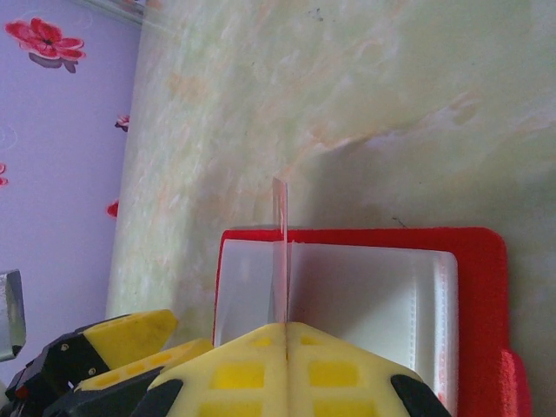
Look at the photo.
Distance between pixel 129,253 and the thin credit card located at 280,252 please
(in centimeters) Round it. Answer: 35 cm
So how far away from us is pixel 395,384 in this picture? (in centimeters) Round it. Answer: 6 cm
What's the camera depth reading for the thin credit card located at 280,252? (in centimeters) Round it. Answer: 15 cm
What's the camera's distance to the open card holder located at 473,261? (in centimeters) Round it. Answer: 9 cm
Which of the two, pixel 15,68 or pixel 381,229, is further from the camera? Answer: Pixel 15,68
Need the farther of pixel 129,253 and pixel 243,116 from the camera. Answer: Pixel 129,253
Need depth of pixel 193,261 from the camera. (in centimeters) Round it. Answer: 26 cm
